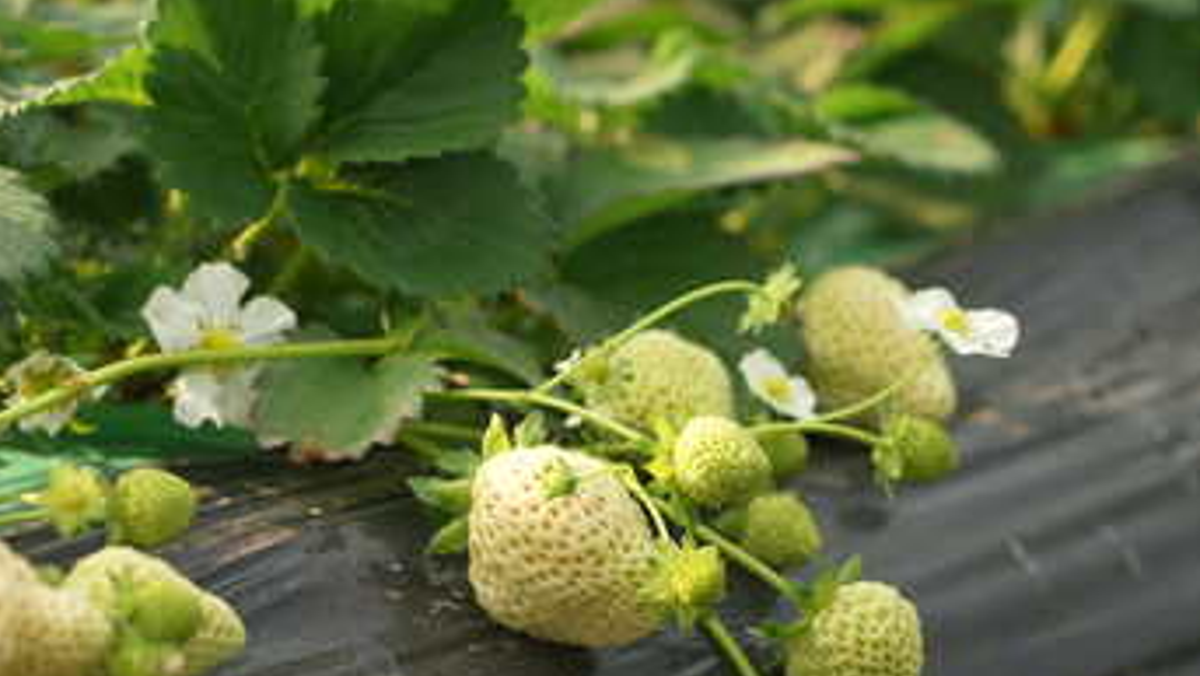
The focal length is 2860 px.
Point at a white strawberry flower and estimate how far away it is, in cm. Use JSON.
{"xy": [215, 330], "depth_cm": 48.2}
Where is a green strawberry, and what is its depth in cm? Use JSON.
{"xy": [561, 548], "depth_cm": 44.8}
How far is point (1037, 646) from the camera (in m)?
0.53
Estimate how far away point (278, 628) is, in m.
0.46
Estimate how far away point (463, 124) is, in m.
0.50
